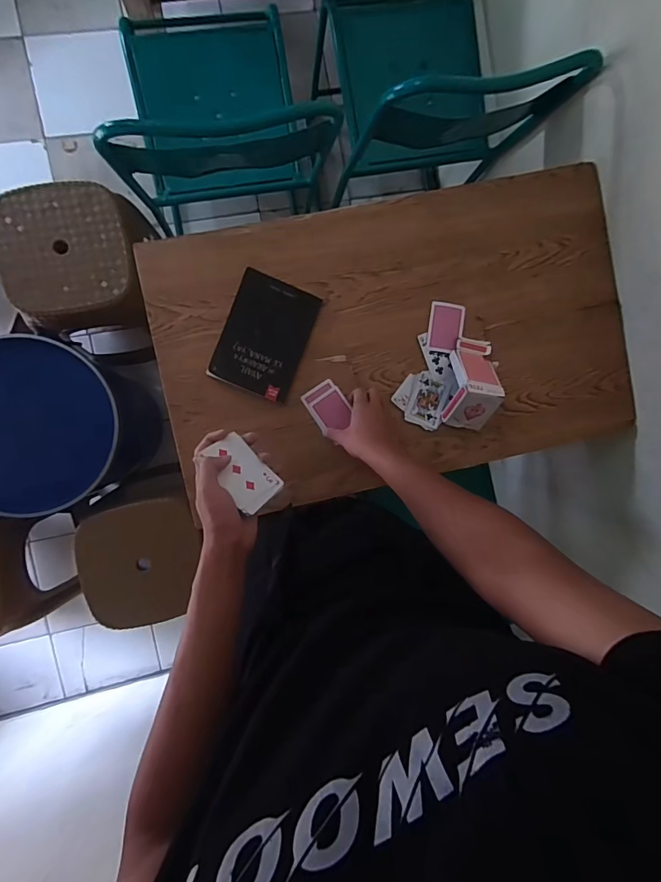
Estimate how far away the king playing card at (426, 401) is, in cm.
75.8
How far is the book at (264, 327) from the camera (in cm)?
71.9
